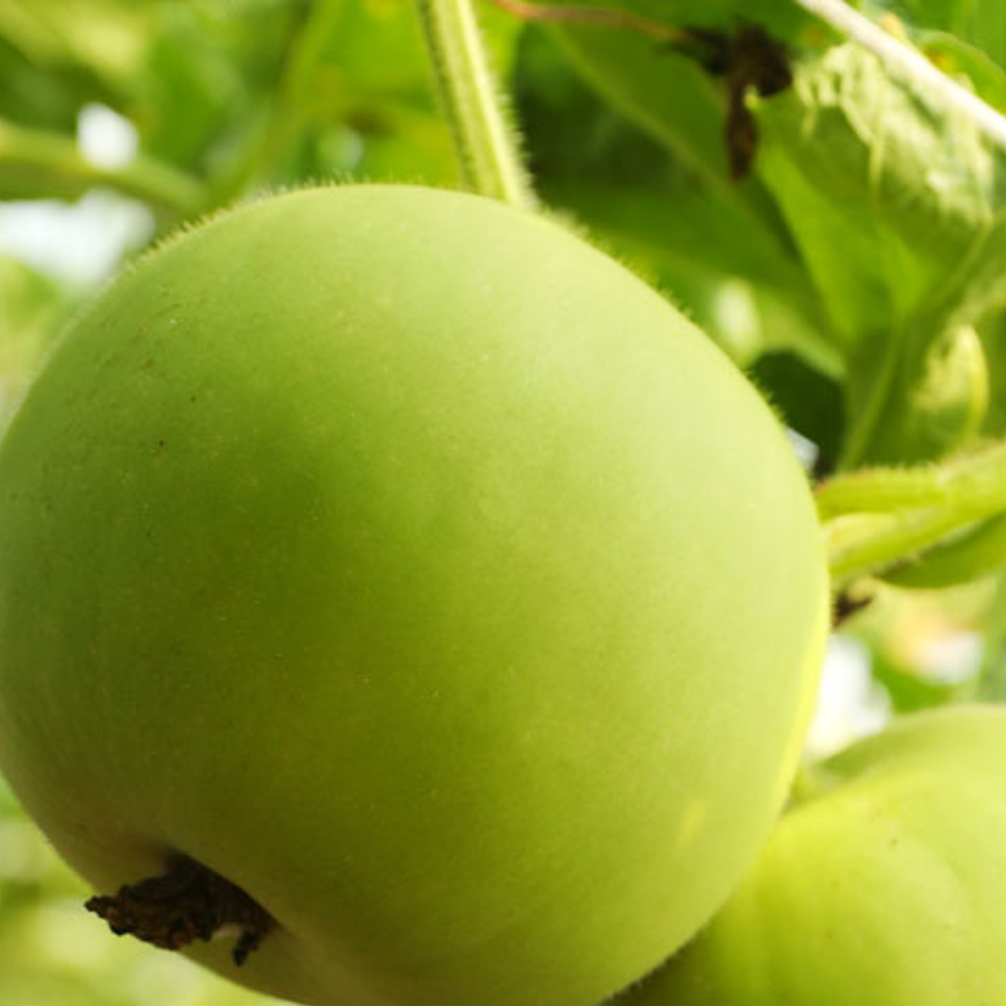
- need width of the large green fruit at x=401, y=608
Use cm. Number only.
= 12
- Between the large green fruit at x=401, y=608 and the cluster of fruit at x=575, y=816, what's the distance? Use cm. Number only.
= 4
